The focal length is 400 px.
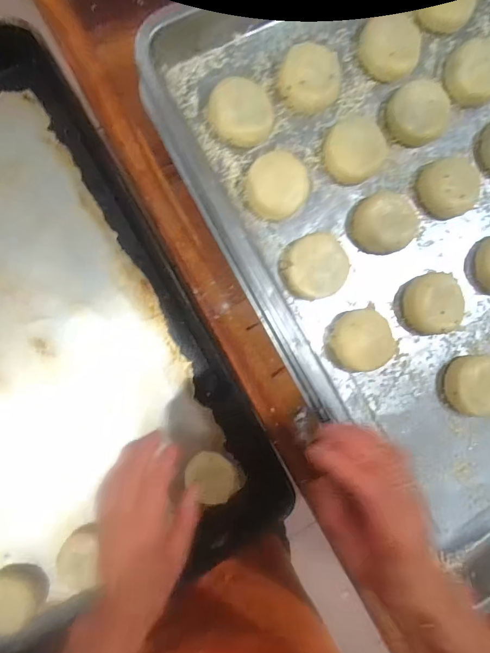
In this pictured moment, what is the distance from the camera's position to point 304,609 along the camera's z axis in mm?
542

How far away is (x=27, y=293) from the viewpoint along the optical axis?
0.452 meters

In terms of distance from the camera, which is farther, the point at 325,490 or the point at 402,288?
the point at 402,288

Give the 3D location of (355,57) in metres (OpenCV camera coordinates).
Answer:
(0.111, -0.269, 0.398)

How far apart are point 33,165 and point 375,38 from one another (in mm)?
386

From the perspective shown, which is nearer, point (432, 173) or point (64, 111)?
point (432, 173)

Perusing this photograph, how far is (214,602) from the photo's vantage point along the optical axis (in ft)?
1.822

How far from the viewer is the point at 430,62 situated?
1.341ft

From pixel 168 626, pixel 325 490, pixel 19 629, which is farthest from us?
pixel 168 626

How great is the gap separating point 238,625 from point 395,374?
39.4 cm

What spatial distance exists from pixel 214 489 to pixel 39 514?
0.212 meters

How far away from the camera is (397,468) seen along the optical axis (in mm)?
266

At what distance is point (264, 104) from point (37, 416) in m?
0.410

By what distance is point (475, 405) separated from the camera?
0.390 metres

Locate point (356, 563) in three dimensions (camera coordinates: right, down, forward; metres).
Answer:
(0.077, 0.164, 0.275)

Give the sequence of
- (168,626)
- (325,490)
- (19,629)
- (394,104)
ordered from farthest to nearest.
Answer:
(168,626)
(19,629)
(394,104)
(325,490)

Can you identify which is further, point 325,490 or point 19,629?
point 19,629

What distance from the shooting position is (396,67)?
1.271ft

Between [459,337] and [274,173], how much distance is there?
0.828ft

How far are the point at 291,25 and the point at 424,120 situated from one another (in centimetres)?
15.8

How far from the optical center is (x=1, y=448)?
45.1 cm

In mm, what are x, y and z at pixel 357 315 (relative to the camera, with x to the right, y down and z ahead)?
(107, -10, 378)

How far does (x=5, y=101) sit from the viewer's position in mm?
448
